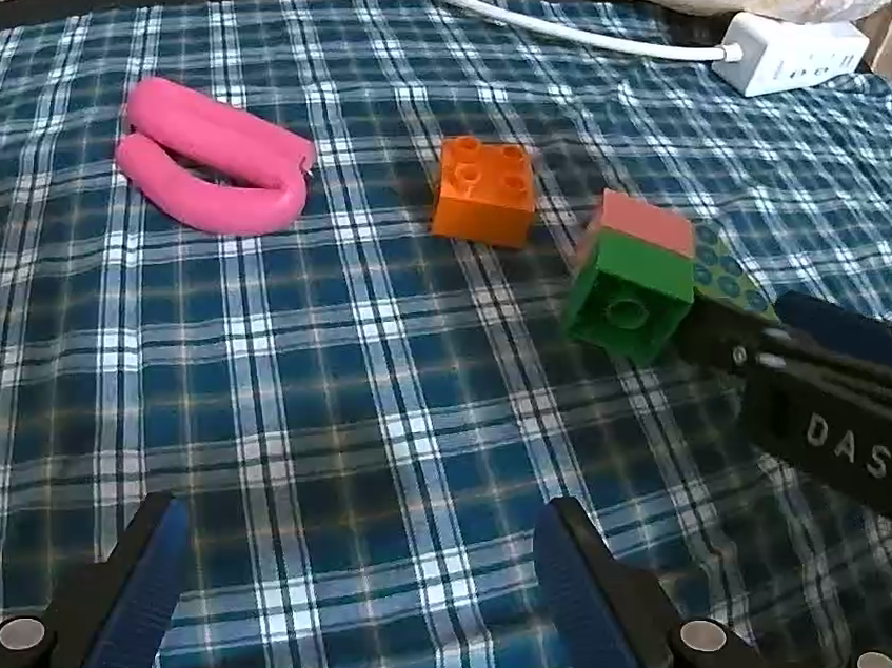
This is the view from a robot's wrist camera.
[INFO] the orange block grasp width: 1.3 in
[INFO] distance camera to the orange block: 7.9 in
